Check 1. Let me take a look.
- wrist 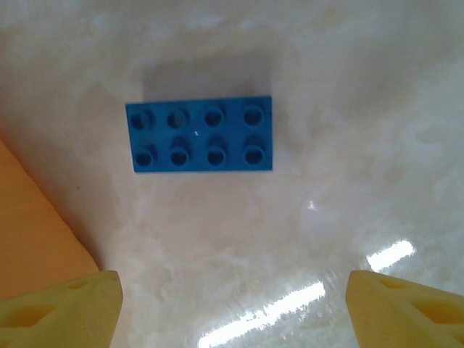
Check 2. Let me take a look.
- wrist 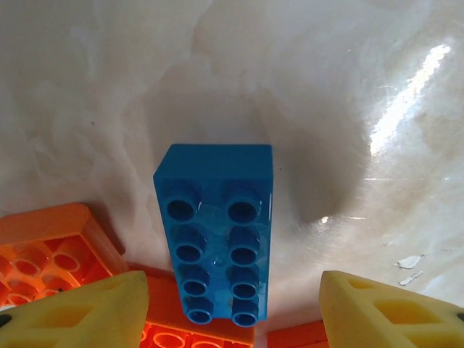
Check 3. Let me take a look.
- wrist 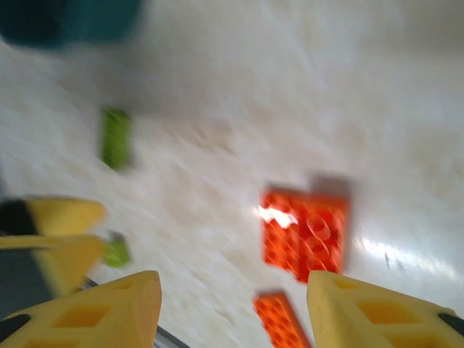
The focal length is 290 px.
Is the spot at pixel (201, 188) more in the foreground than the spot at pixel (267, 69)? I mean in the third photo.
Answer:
Nope.
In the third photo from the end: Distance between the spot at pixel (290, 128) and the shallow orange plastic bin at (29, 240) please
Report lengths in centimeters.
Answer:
The distance separating the spot at pixel (290, 128) and the shallow orange plastic bin at (29, 240) is roughly 13.2 cm.
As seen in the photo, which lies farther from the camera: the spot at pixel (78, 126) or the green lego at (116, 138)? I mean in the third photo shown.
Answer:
Of the two, the spot at pixel (78, 126) and the green lego at (116, 138), the farther is the spot at pixel (78, 126).
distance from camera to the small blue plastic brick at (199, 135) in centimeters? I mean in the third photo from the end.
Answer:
From where the picture was taken, the small blue plastic brick at (199, 135) is about 12.2 cm away.
